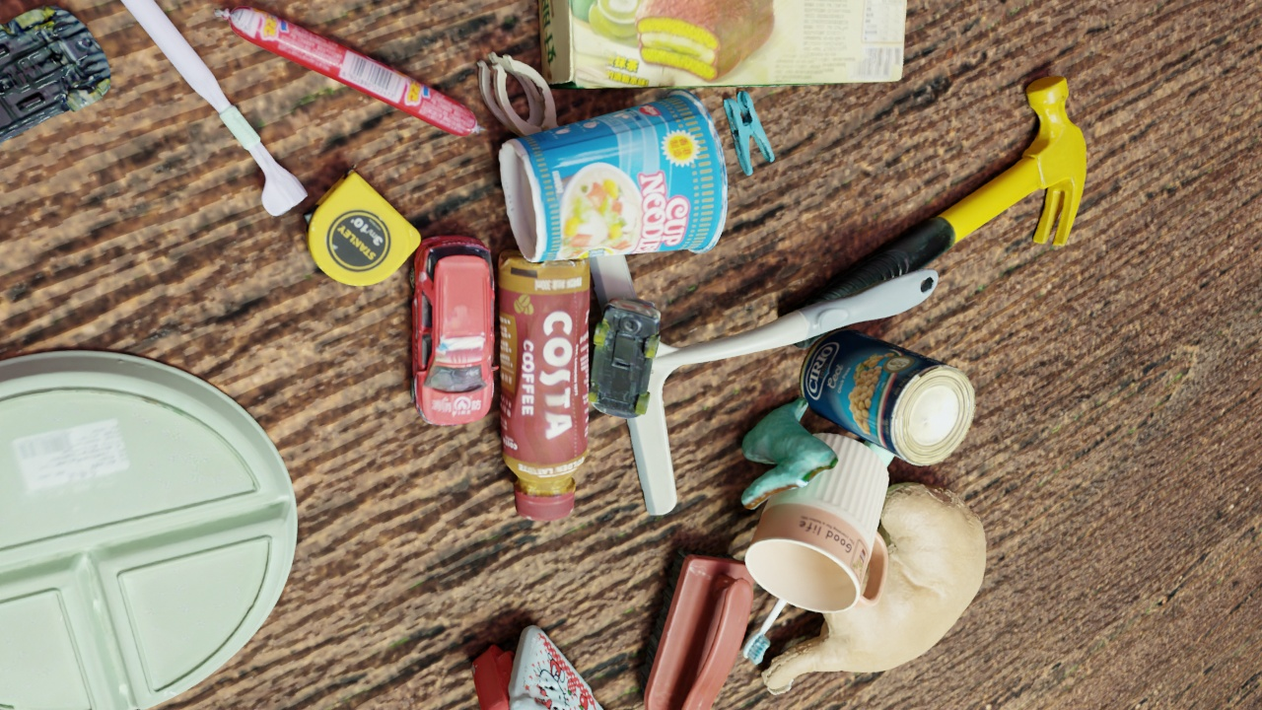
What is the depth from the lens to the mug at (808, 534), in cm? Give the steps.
Edges: (849, 437), (793, 605)
Actual size across the view ≈ 13.2 cm
Size in the image = √((849 − 793)² + (605 − 437)²) = 177 px
Focal length ≈ 900 px
Depth = focal length × actual size / size in the image = 900 × 13.2 / 177 = 67.1 cm
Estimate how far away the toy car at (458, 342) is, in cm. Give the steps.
Edges: (453, 235), (452, 424)
Actual size across the view ≈ 11.7 cm
Size in the image = √((453 − 452)² + (424 − 235)²) = 189 px
Depth = focal length × actual size / size in the image = 900 × 11.7 / 189 = 55.7 cm
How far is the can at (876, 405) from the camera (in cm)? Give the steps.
Edges: (803, 361), (968, 430)
Actual size across the view ≈ 13.2 cm
Size in the image = √((968 − 803)² + (430 − 361)²) = 179 px
Depth = focal length × actual size / size in the image = 900 × 13.2 / 179 = 66.4 cm
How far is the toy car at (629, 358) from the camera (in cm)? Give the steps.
Edges: (634, 298), (612, 415)
Actual size across the view ≈ 7.9 cm
Size in the image = √((634 − 612)² + (415 − 298)²) = 119 px
Depth = focal length × actual size / size in the image = 900 × 7.9 / 119 = 59.7 cm
